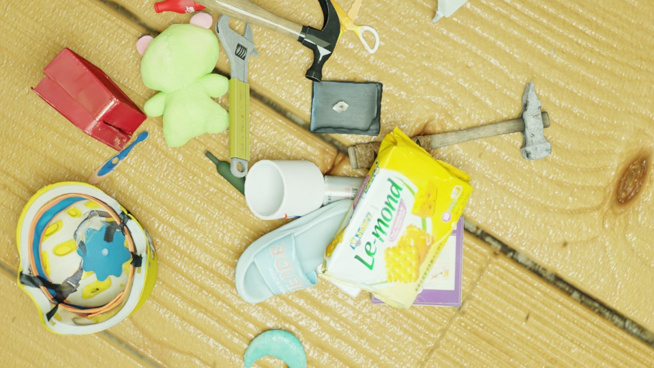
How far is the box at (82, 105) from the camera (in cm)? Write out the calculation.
Opposite edges: (47, 65), (133, 133)
True size ≈ 17.2 cm
Size in the image = √((133 - 47)² + (133 - 65)²) = 110 px
Focal length ≈ 630 px
Depth = focal length × true size / size in the image = 630 × 17.2 / 110 = 98.5 cm
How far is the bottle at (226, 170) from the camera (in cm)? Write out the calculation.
Opposite edges: (205, 151), (244, 190)
True size ≈ 9.2 cm
Size in the image = √((244 - 205)² + (190 - 151)²) = 55 px
Depth = focal length × true size / size in the image = 630 × 9.2 / 55 = 105.4 cm
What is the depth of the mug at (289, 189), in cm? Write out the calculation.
Opposite edges: (244, 189), (325, 189)
True size ≈ 12.7 cm
Size in the image = 325 - 244 = 81 px
Depth = focal length × true size / size in the image = 630 × 12.7 / 81 = 98.8 cm
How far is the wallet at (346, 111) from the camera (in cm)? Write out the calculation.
Opposite edges: (311, 107), (380, 107)
True size ≈ 11.3 cm
Size in the image = 380 - 311 = 69 px
Depth = focal length × true size / size in the image = 630 × 11.3 / 69 = 103.2 cm
